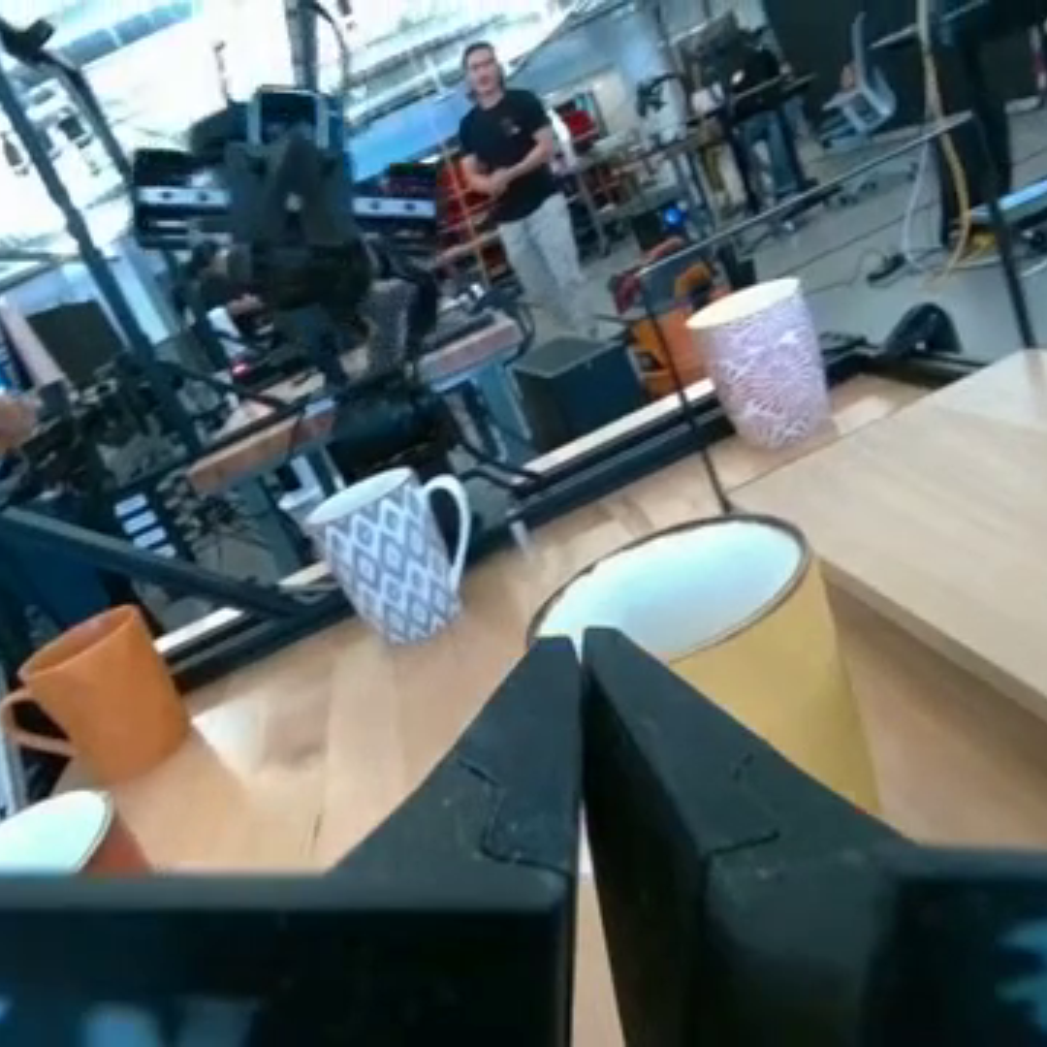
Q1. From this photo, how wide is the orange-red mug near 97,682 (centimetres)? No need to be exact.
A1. ~12 cm.

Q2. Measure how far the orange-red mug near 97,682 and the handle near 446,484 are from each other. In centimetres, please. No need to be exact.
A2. ~28 cm.

